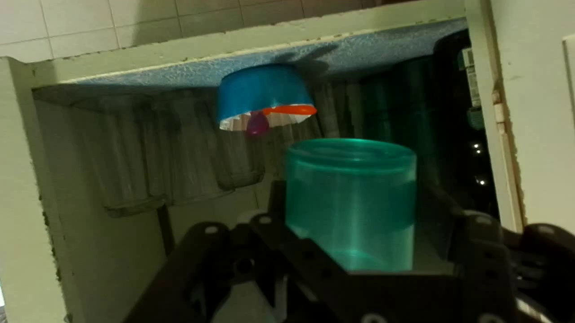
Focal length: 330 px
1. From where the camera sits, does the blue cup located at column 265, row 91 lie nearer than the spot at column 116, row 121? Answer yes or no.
yes
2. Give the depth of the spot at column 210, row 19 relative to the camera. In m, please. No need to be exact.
0.57 m
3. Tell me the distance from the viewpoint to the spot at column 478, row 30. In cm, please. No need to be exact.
31 cm
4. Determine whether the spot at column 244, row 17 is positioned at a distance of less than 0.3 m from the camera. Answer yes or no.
no
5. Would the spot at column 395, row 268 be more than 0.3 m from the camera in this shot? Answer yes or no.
no
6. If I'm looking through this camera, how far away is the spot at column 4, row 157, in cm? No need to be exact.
27 cm
